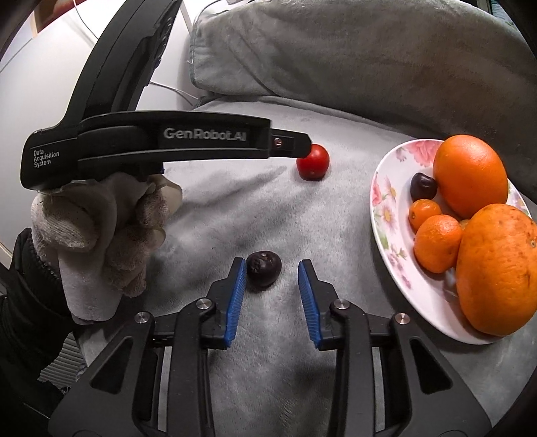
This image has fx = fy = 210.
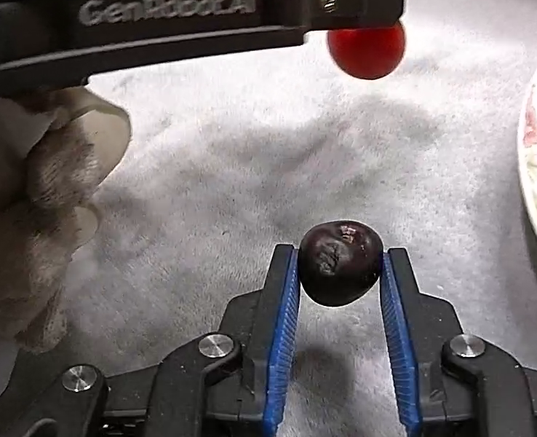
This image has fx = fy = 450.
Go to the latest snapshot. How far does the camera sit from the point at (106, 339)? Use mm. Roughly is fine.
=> 175 millimeters
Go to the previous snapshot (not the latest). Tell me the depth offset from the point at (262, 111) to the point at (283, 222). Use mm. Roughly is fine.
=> -140 millimeters
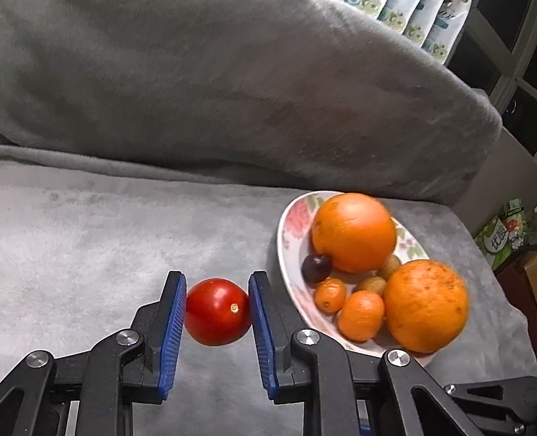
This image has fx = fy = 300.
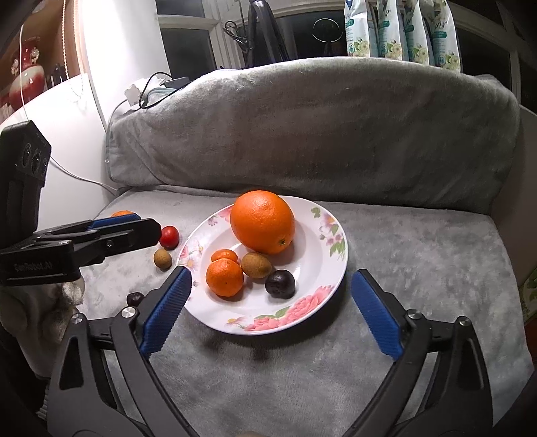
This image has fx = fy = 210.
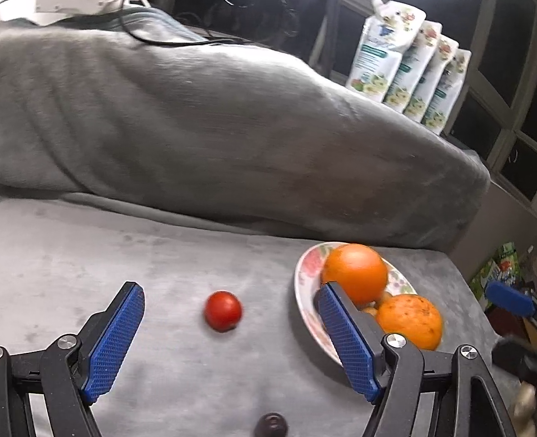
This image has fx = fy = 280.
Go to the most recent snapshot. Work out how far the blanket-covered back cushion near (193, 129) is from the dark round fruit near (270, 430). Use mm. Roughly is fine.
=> 263 millimeters
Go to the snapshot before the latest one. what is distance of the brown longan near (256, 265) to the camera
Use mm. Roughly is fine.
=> 194 millimeters
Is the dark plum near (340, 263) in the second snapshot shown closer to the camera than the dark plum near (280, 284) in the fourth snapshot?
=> Yes
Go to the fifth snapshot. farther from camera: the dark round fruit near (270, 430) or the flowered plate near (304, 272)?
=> The flowered plate
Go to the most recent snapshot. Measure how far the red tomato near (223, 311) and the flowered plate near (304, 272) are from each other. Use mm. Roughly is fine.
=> 99 millimeters
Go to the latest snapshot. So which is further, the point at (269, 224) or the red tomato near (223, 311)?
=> The point at (269, 224)
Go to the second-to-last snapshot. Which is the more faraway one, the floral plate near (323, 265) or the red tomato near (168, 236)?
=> The red tomato
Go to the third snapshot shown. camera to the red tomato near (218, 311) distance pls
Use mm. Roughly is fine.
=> 115 millimeters
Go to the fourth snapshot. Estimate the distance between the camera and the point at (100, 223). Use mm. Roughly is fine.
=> 151 millimeters
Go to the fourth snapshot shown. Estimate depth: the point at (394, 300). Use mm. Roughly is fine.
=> 76 millimeters
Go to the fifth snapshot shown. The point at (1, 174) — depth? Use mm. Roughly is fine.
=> 195 millimeters
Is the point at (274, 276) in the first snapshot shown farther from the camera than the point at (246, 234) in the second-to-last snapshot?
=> No
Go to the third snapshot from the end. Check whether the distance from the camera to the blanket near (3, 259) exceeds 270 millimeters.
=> No
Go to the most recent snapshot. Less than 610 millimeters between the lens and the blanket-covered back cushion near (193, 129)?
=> Yes
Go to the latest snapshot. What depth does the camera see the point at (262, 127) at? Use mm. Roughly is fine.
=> 262 millimeters
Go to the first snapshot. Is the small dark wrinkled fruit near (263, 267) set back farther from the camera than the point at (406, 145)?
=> No
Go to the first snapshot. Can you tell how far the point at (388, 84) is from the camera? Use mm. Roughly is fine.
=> 171 millimeters
